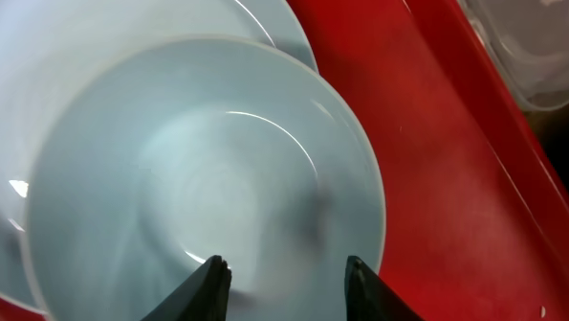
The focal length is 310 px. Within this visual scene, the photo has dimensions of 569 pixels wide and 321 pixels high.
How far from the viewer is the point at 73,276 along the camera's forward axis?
137 millimetres

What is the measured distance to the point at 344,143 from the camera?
0.14m

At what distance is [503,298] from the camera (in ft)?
0.60

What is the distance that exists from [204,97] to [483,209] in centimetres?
16.9

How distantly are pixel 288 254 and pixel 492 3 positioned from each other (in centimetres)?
17.4

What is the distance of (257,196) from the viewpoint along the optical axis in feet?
0.53

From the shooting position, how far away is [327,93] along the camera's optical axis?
0.448ft

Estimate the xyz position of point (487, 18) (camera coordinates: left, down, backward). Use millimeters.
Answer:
(-111, -77, -167)

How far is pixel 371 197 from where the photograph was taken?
143 mm

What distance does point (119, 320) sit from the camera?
144mm

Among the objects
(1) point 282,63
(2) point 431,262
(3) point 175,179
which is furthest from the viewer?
(2) point 431,262

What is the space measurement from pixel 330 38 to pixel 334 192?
8.0 centimetres

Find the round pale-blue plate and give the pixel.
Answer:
(38, 56)

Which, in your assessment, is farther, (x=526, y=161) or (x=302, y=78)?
(x=526, y=161)

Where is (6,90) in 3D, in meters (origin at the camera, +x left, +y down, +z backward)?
(0.127, -0.032, -0.142)

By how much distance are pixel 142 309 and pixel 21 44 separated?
0.14 meters

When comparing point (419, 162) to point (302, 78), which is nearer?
point (302, 78)

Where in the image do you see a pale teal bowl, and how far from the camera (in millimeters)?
(202, 171), 158 millimeters

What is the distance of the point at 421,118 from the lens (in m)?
0.17
